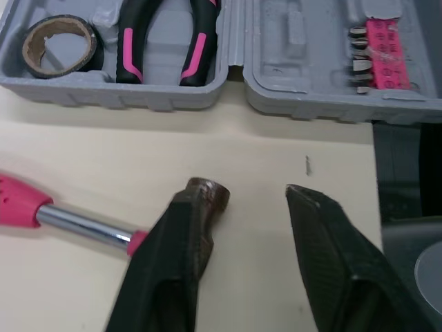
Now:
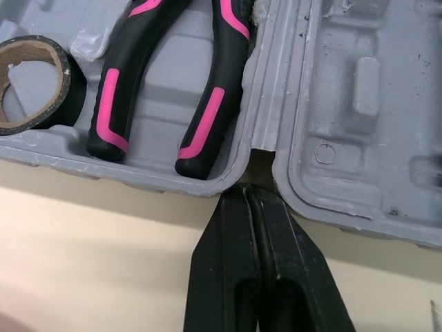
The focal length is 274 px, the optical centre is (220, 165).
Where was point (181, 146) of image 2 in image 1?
[183, 70]
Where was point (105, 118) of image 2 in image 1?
[128, 58]
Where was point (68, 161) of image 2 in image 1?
[108, 84]
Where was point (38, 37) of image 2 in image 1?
[66, 15]
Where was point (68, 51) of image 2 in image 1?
[91, 22]
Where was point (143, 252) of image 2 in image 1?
[162, 156]
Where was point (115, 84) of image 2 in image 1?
[131, 37]
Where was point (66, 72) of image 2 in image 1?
[92, 35]
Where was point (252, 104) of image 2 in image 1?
[225, 40]
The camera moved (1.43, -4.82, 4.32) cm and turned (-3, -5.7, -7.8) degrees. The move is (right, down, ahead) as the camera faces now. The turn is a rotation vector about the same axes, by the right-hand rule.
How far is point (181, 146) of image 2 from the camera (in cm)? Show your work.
Same point in image 1: (183, 70)
Lens distortion: small
Corrected for the turn = (183, 70) rotated by (3, 5.7, 7.8) degrees = (224, 52)
Disparity in y = 52 - 146 = -94 px
Pixels from centre = 52 - 165 = -113 px
Depth = (focal length * move down - pixels from centre * move ahead) / disparity = (274 * (-4.82) - (-113) * 4.32) / (-94) = (-1320.68 - (-488.16)) / (-94) = -832.52 / (-94) = 8.9 cm
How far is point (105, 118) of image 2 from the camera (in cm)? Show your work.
Same point in image 1: (128, 58)
Lens distortion: small
Corrected for the turn = (128, 58) rotated by (3, 5.7, 7.8) degrees = (172, 34)
Disparity in y = 34 - 118 = -84 px
Pixels from centre = 34 - 165 = -131 px
Depth = (focal length * move down - pixels from centre * move ahead) / disparity = (274 * (-4.82) - (-131) * 4.32) / (-84) = (-1320.68 - (-565.92)) / (-84) = -754.76 / (-84) = 9.0 cm
